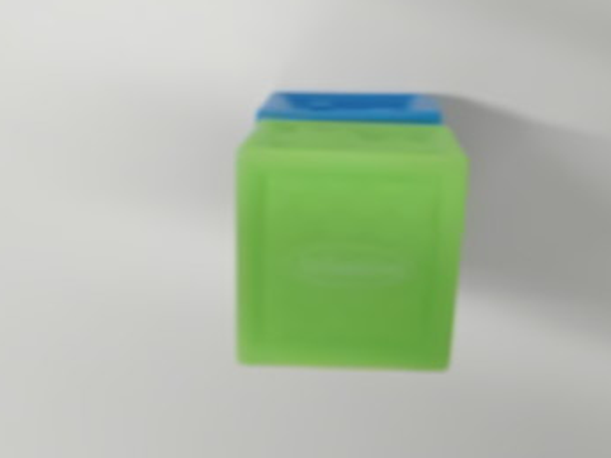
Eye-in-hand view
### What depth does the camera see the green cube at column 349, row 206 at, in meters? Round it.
~0.21 m

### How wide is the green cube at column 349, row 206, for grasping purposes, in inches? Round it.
~2 in

